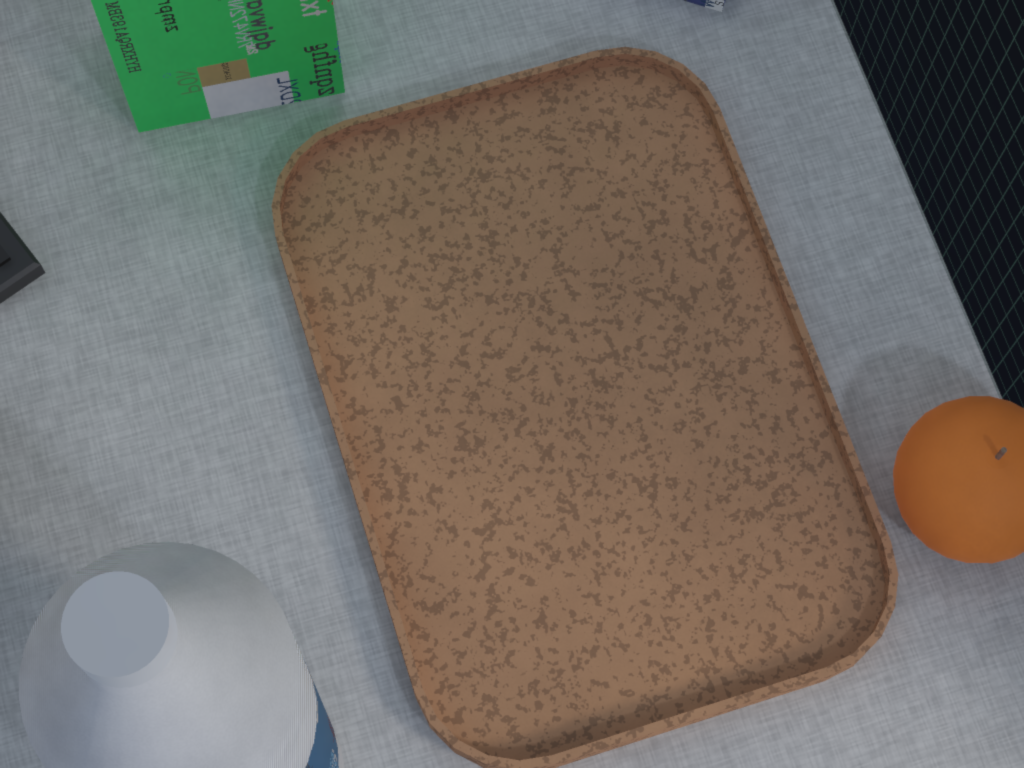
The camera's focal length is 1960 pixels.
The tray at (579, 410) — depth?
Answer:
89.2 centimeters
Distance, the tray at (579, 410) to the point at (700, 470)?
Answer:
6.1 centimeters
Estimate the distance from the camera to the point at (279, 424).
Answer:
89.0 centimeters
